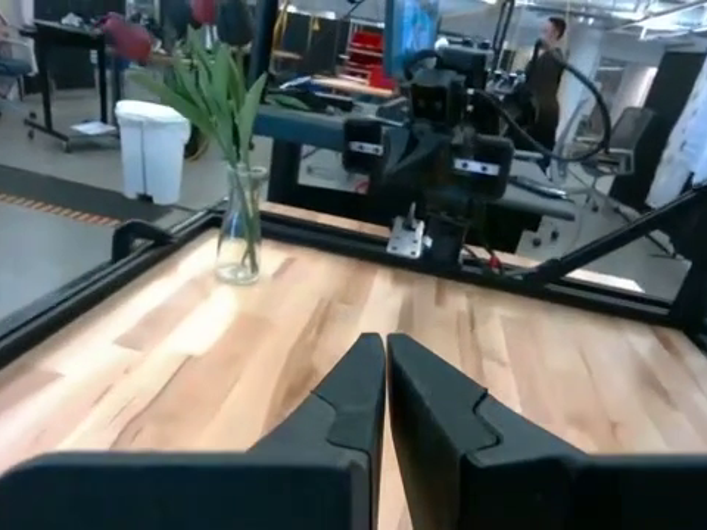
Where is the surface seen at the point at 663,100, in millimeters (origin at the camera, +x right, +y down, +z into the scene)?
(3055, -1619, 4742)

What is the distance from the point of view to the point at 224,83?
483 mm

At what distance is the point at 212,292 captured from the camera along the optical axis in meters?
0.565

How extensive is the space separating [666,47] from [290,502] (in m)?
6.001

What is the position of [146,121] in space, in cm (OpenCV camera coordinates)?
(-127.6, -88.4, 290.5)

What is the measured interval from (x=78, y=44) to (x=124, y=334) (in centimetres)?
428.8

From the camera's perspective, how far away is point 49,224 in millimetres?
2586

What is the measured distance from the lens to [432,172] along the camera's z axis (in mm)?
495

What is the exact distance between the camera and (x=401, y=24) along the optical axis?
1040 millimetres

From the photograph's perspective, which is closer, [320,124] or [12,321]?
[12,321]

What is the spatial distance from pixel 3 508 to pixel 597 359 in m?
0.639

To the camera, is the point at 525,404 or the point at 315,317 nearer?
the point at 525,404

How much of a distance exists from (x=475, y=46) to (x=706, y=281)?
460mm

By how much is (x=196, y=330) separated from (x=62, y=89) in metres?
5.392

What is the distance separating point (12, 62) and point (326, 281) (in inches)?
208.35

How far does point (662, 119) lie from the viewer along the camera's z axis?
4.736 m

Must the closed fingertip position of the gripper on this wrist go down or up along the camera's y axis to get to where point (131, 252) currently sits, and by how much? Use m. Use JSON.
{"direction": "up", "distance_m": 0.036}

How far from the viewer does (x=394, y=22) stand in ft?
3.275

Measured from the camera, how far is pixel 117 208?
2942 mm

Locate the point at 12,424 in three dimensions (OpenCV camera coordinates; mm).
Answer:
(-249, 117, 338)

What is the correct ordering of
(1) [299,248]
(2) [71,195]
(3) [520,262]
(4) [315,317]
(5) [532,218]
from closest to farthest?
(4) [315,317] < (1) [299,248] < (3) [520,262] < (5) [532,218] < (2) [71,195]

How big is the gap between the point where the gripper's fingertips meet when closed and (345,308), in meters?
0.480

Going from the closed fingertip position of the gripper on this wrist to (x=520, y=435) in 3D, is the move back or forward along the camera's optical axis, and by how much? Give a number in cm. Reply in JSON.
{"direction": "back", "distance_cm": 4.8}

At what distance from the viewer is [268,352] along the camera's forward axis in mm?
476

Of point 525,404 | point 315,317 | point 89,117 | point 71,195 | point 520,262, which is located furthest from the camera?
point 89,117

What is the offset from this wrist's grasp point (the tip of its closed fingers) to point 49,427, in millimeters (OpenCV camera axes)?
(-231, 100, 232)

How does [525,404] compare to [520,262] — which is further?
[520,262]
